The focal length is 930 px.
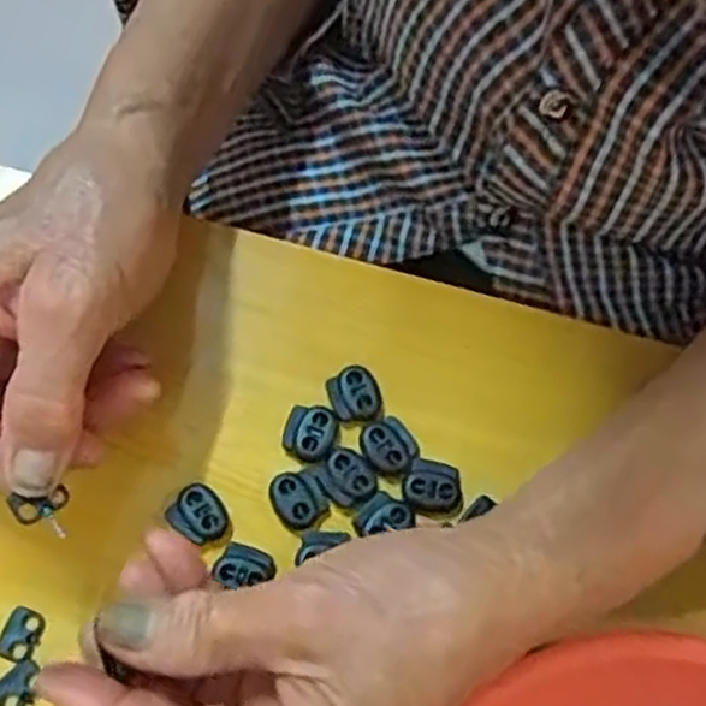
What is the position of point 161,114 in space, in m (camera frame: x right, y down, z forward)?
(-0.065, -0.079, 0.318)

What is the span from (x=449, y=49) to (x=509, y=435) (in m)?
0.143

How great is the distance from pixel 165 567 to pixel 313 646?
60mm

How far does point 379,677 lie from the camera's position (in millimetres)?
241

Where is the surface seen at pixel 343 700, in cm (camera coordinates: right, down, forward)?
(-0.3, 9.2, 23.9)

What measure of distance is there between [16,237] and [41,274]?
16mm

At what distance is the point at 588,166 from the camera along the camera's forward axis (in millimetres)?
336

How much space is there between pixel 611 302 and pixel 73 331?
227 mm

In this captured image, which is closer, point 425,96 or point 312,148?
point 425,96

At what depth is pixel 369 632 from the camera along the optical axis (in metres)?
0.243

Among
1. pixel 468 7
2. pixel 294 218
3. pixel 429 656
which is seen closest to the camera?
pixel 429 656

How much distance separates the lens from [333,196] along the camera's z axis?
0.422m

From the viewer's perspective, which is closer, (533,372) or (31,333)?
(31,333)

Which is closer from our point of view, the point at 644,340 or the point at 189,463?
the point at 189,463

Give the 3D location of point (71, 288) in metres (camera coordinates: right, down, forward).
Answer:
(-0.084, -0.019, 0.276)

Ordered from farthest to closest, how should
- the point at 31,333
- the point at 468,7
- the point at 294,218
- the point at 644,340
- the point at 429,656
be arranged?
the point at 294,218
the point at 644,340
the point at 468,7
the point at 31,333
the point at 429,656

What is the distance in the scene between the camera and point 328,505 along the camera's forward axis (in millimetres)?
341

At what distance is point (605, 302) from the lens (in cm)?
39.7

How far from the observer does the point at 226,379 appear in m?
0.355

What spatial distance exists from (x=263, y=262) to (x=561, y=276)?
0.404ft

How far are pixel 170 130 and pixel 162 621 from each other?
0.536 feet

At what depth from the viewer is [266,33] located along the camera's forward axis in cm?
38.0

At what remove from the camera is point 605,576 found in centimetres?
27.2
